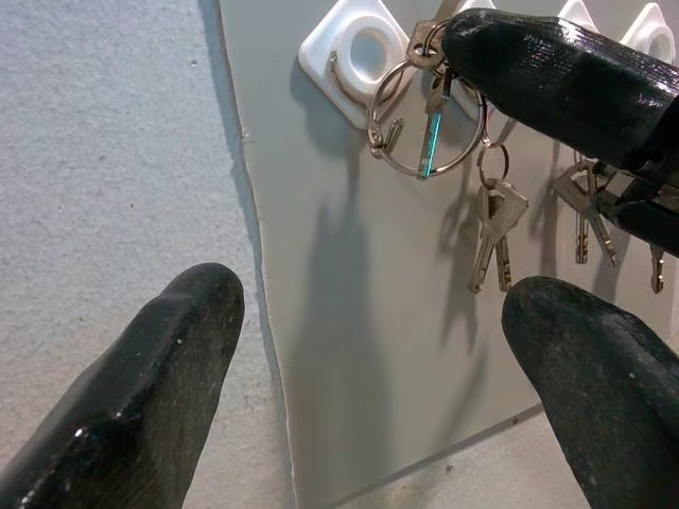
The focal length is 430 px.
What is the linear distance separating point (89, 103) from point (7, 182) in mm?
36

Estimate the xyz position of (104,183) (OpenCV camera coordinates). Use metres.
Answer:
(-0.083, -0.025, 0.148)

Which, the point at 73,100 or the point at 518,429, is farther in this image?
the point at 518,429

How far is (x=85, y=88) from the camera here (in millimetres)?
139

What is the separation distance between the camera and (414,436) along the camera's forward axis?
23.9 centimetres

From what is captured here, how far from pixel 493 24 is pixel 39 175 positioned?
146 mm

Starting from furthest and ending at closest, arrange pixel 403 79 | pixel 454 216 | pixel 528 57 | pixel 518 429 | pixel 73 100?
pixel 518 429 > pixel 454 216 > pixel 403 79 > pixel 73 100 > pixel 528 57

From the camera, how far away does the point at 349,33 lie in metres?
0.162

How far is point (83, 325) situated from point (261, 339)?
67 millimetres

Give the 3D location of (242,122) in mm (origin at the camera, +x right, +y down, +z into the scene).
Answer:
(-38, -50, 160)

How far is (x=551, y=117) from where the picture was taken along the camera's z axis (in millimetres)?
117

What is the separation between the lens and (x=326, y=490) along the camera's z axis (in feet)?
0.717

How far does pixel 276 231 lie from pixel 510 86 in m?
0.100

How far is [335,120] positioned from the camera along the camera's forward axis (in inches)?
6.86

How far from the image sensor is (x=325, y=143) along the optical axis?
175mm

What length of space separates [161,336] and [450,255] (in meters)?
0.172

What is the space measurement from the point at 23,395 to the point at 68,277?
0.045 m

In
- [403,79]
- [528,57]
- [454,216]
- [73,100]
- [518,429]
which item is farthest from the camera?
[518,429]

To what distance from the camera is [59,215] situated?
5.66 inches

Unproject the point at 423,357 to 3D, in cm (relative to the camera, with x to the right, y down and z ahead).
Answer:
(4.1, 5.4, 22.7)

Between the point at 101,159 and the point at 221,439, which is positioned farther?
the point at 221,439

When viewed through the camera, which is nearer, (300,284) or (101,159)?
(101,159)

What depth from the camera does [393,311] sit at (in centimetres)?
21.0
